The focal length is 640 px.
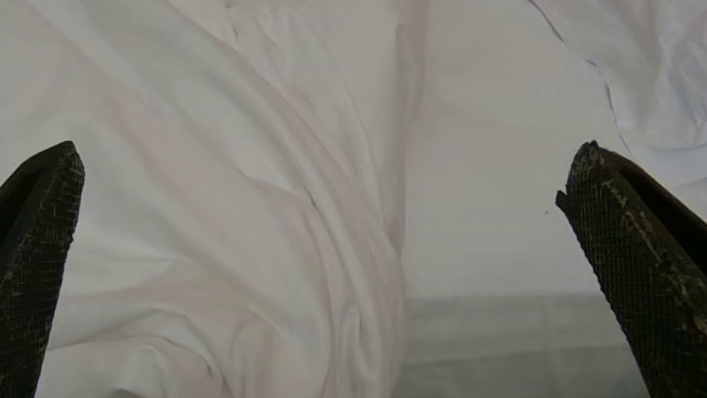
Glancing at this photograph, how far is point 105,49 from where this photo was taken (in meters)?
0.372

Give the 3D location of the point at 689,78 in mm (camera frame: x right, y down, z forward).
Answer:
(292, -106, 593)

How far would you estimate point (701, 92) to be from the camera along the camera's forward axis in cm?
58.5

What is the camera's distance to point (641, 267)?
10.7 cm

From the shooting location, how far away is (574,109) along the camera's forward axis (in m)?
0.622

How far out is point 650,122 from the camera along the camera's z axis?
602mm

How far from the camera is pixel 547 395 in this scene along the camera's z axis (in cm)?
59.8

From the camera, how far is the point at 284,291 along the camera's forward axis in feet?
0.996

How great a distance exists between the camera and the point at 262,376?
278 mm

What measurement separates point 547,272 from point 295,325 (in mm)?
273

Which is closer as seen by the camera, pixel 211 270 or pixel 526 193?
pixel 211 270

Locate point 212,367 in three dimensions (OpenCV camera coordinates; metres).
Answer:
(-0.060, 0.071, 0.265)

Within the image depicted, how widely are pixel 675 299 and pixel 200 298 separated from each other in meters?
0.225

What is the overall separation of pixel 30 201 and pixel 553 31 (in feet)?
2.284

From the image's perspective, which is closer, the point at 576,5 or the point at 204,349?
the point at 204,349

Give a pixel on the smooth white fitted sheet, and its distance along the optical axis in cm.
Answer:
(497, 226), 51.6 cm

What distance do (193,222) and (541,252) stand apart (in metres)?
0.301

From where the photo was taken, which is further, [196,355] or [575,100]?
[575,100]
